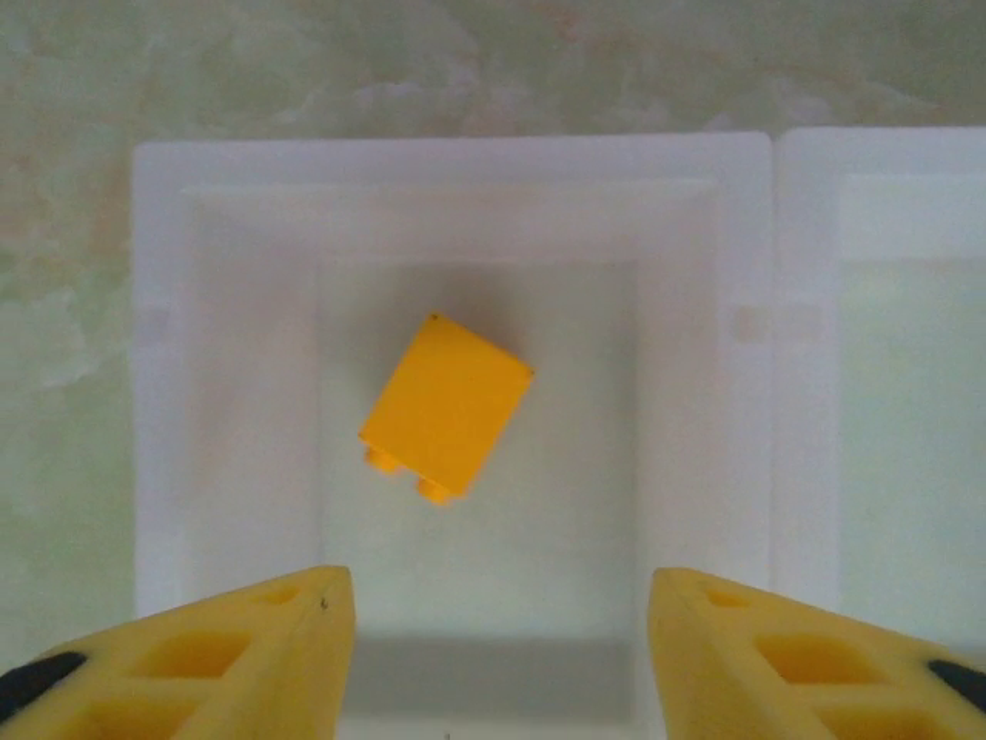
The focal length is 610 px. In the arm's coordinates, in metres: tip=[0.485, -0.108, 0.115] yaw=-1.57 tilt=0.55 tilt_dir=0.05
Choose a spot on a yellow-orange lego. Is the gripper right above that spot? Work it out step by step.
Yellow-orange lego: at (447, 406)
Spot straight below the gripper: (510, 477)
Gap right in the image ≈ -0.016 m
Gap up in the image ≈ 0.022 m
Image right, in the arm's axes = (cos(yaw), sin(yaw)) = (cos(-1.57), sin(-1.57)) = (0.001, -1.000)
Image up, in the arm's axes = (-sin(yaw), cos(yaw)) = (1.000, 0.001)
Move = gap right × image right + gap up × image up = -0.016 × (0.001, -1.000) + 0.022 × (1.000, 0.001) = (0.022, 0.016) m
Target = tip + move = (0.485, -0.108) + (0.022, 0.016) = (0.507, -0.092) m
Length of the move = √(0.022² + 0.016²) = 0.027 m
Lined up (within 0.02 m)? 0.027 ≥ 0.02, so no
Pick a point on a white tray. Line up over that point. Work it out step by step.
White tray: at (746, 324)
Spot straight below the gripper: (510, 477)
Gap right in the image ≈ 0.044 m
Gap up in the image ≈ 0.039 m
Image right, in the arm's axes = (cos(yaw), sin(yaw)) = (cos(-1.57), sin(-1.57)) = (0.001, -1.000)
Image up, in the arm's axes = (-sin(yaw), cos(yaw)) = (1.000, 0.001)
Move = gap right × image right + gap up × image up = 0.044 × (0.001, -1.000) + 0.039 × (1.000, 0.001) = (0.039, -0.044) m
Target = tip + move = (0.485, -0.108) + (0.039, -0.044) = (0.524, -0.152) m
Length of the move = √(0.039² + (-0.044)²) = 0.059 m
Lined up before the move (within 0.02 m)? 0.059 ≥ 0.02, so no
